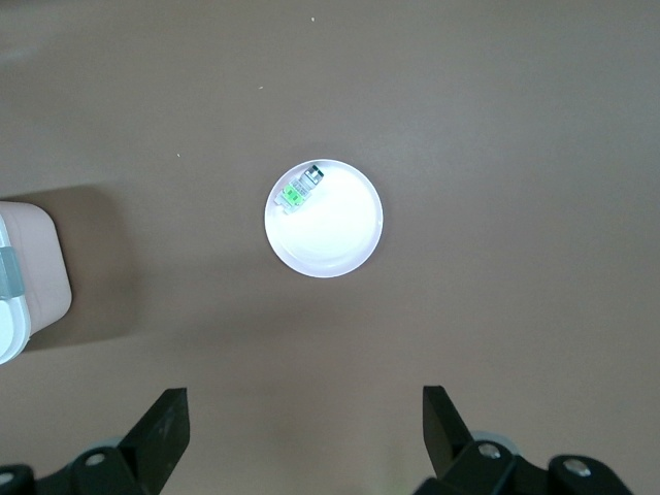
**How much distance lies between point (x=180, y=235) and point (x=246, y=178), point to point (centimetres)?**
~14.3 centimetres

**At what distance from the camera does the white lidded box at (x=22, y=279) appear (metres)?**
That's 0.515 metres.

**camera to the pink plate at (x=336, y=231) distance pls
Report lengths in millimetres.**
About 641 millimetres from the camera.

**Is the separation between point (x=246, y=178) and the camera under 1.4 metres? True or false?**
true

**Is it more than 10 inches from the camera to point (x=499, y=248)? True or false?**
true

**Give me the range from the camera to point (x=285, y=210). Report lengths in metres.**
Somewhere near 0.635 metres.

